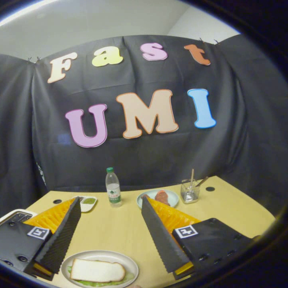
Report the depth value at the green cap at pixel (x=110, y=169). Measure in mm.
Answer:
551 mm.
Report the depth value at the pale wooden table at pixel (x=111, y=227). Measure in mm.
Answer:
394 mm.
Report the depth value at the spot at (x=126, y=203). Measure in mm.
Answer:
592 mm.
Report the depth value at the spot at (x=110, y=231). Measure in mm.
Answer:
375 mm.
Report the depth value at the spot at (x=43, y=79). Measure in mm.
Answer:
751 mm.
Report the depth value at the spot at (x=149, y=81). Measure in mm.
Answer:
812 mm.
